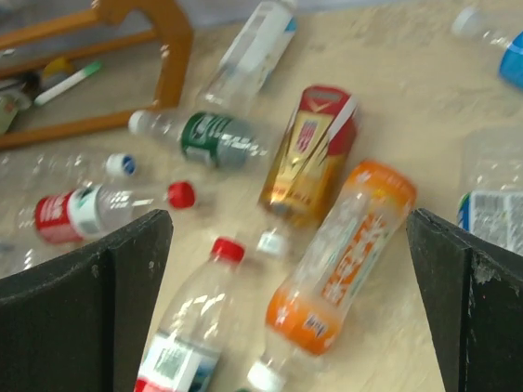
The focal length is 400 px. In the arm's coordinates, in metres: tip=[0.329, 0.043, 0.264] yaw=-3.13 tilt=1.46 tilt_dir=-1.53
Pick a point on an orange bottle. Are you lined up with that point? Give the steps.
Orange bottle: pixel (346, 257)
Where the gripper would land if lowered vertically: (384, 337)
Error right in the image ≈ -0.016 m
Error up in the image ≈ 0.054 m
Image right, in the arm's axes = (cos(yaw), sin(yaw)) = (cos(-3.13), sin(-3.13)) = (-1.000, -0.012)
Image up, in the arm's axes = (-sin(yaw), cos(yaw)) = (0.012, -1.000)
Move = error right · image right + error up · image up = -0.016 · (-1.000, -0.012) + 0.054 · (0.012, -1.000) = (0.017, -0.054) m
New position = tip + move = (0.329, 0.043) + (0.017, -0.054) = (0.346, -0.011) m
Distance to move = √(0.017² + (-0.054)²) = 0.057 m
Lined up (within 0.02 m)? 0.057 ≥ 0.02, so no
